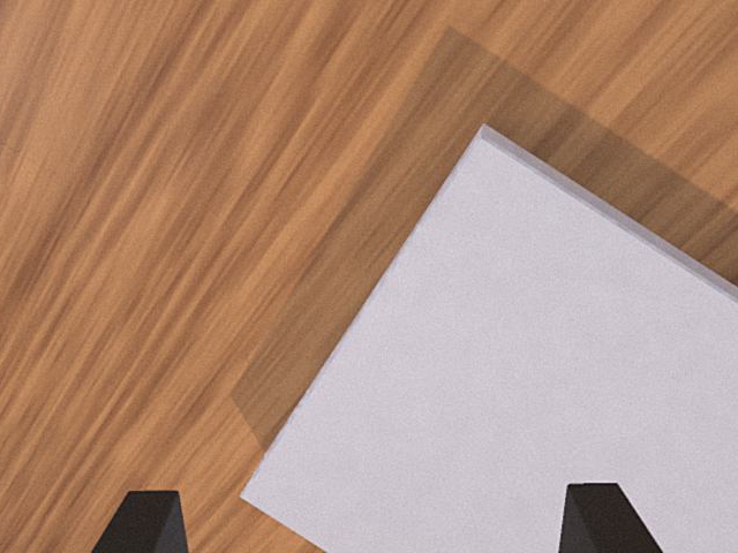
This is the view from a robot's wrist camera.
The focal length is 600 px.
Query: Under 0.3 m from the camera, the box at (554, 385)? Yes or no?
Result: Yes.
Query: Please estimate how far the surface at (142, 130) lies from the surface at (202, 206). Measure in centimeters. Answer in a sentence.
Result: The surface at (142, 130) and the surface at (202, 206) are 2.9 cm apart.
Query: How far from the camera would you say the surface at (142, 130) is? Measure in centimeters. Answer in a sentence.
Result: In camera coordinates, the surface at (142, 130) has a depth of 18.8 cm.
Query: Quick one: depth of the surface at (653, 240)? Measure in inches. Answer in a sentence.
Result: In camera coordinates, the surface at (653, 240) has a depth of 6.0 in.
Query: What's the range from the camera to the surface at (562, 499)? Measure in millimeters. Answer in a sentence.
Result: The camera sees the surface at (562, 499) at a depth of 174 mm.
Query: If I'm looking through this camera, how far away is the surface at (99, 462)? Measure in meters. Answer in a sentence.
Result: In camera coordinates, the surface at (99, 462) has a depth of 0.241 m.
